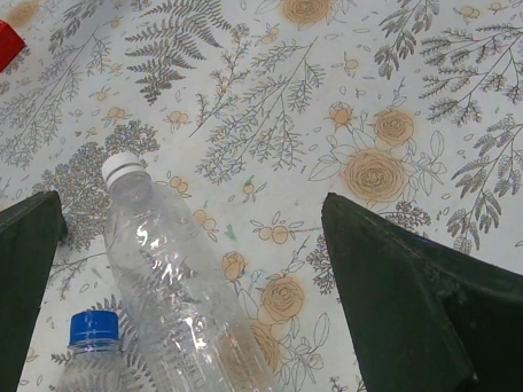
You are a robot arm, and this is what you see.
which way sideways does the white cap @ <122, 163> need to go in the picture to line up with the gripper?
right

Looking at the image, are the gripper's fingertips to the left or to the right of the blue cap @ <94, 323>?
right

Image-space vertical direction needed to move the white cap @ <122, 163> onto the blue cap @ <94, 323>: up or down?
down

